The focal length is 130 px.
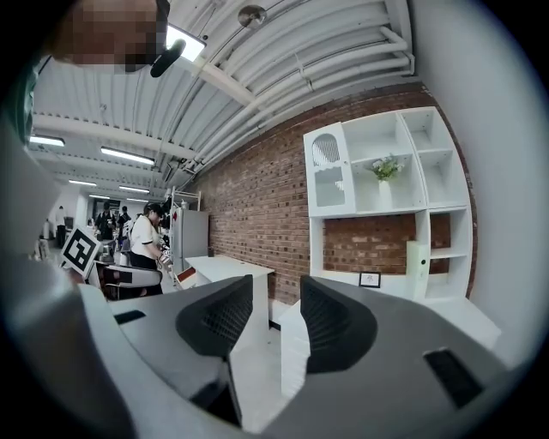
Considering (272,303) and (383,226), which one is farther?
(272,303)

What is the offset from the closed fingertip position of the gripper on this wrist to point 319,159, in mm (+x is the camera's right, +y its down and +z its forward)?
(326, -458, 750)

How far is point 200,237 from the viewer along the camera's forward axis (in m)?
2.292

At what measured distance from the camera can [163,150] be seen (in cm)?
214.5

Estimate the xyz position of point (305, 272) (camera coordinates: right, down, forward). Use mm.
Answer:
(302, 561, 1190)

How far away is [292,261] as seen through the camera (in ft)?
4.237

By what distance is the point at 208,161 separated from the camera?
247.2 centimetres

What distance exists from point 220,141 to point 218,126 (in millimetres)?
280

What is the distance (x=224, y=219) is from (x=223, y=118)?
1775 mm

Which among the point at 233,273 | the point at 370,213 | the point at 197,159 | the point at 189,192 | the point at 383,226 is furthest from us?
the point at 189,192

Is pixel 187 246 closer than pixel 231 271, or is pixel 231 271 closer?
pixel 231 271

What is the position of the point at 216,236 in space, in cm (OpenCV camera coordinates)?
(-111.9, 40.0, 232.4)

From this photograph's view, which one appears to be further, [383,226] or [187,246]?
[187,246]

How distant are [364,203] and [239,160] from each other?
6.403ft

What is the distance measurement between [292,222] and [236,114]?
1969mm

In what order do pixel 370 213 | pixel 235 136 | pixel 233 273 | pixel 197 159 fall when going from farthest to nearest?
1. pixel 197 159
2. pixel 235 136
3. pixel 233 273
4. pixel 370 213

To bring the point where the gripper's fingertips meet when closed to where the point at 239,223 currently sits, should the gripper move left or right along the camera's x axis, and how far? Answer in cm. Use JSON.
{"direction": "left", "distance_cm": 52.4}

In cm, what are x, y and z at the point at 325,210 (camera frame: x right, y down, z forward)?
(32.6, -3.2, 80.2)

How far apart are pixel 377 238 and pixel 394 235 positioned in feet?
0.445

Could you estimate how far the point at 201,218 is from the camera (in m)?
2.373

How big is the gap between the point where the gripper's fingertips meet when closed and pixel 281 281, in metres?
1.425

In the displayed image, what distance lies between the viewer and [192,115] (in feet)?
5.409

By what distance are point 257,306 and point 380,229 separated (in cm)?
133.9

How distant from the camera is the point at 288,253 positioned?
133.0 centimetres

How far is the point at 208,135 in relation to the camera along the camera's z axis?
2222 millimetres

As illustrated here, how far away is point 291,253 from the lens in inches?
51.60

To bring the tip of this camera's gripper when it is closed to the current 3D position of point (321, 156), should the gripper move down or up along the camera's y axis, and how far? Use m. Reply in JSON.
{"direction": "up", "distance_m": 0.476}
